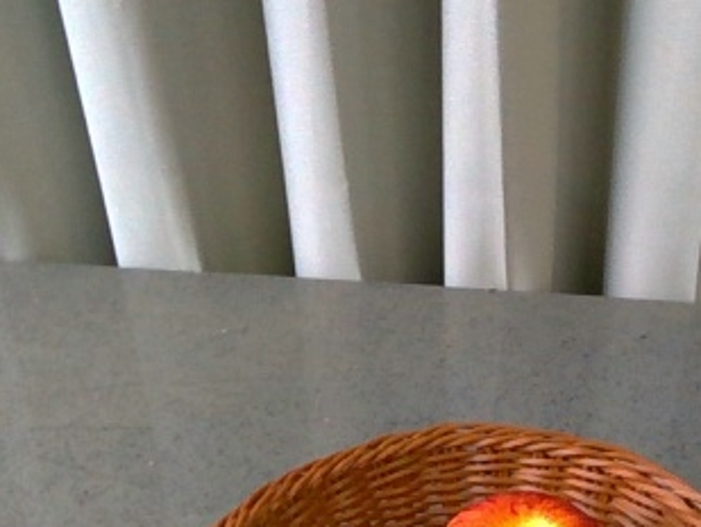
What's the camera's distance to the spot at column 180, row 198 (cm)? 72.4 cm.
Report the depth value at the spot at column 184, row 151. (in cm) 70.9 cm.
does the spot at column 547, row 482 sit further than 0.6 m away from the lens No.
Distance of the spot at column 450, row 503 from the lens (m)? 0.412 m.
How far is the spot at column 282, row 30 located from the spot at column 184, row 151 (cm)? 12.8 cm.
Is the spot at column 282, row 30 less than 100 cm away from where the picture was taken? Yes.
